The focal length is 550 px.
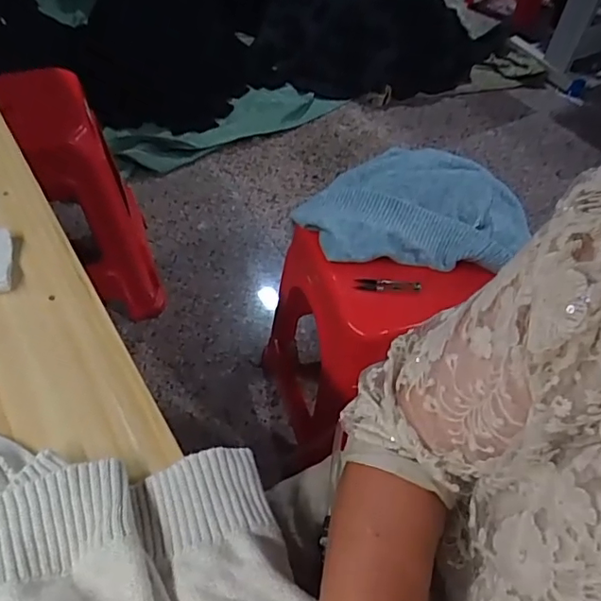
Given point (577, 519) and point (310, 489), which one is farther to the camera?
point (310, 489)

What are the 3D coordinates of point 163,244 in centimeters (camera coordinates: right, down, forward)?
(-40.0, -16.4, 159.7)

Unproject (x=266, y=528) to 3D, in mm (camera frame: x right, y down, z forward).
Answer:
(-24, 163, 391)

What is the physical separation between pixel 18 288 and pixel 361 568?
0.416 meters

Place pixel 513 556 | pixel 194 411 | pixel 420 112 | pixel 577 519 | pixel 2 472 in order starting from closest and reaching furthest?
pixel 577 519
pixel 513 556
pixel 2 472
pixel 194 411
pixel 420 112

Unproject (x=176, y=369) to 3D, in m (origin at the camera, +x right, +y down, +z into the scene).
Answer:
(-0.297, 0.166, 1.311)

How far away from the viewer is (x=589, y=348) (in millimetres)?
225

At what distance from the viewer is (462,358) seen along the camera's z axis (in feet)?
0.986

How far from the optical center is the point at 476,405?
29.2 centimetres

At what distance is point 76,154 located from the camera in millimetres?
1092

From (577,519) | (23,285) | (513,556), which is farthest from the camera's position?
(23,285)

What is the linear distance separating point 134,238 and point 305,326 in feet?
1.543

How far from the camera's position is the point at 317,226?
89.3cm

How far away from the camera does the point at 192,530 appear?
0.381 metres

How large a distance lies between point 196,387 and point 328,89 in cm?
140.3

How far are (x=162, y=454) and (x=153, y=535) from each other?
6.9 cm

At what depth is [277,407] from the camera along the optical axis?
1.247m

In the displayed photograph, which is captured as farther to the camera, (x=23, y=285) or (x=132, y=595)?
(x=23, y=285)

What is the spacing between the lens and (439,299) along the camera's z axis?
2.747 ft

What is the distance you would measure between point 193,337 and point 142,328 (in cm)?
13.3

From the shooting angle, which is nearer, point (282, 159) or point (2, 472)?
point (2, 472)

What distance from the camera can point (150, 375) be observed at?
130.4 cm

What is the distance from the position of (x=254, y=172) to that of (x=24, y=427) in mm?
1455
